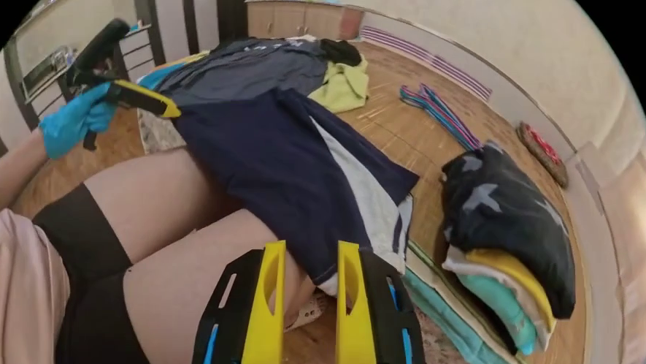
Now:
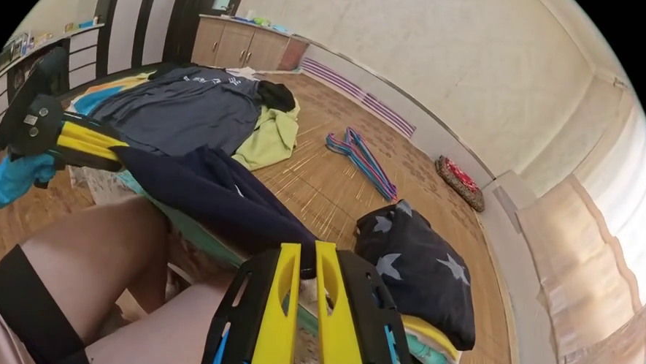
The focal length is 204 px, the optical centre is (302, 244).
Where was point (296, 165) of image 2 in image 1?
[371, 113]
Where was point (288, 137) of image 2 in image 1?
[360, 88]
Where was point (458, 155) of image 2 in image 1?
[537, 121]
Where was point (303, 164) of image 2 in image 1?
[378, 113]
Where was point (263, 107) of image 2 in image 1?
[330, 63]
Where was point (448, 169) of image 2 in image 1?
[530, 137]
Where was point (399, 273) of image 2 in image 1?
[498, 204]
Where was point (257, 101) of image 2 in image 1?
[322, 56]
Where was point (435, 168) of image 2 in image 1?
[517, 135]
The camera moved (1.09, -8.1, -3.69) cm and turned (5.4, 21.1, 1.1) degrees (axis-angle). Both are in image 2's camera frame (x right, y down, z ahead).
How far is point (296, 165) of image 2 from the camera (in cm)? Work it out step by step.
Match in image 1: (371, 113)
Lens distortion: too large to triangulate
Estimated depth ≈ 59.5 cm
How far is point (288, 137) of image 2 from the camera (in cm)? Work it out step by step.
Match in image 1: (360, 88)
Lens distortion: too large to triangulate
Estimated depth ≈ 60.5 cm
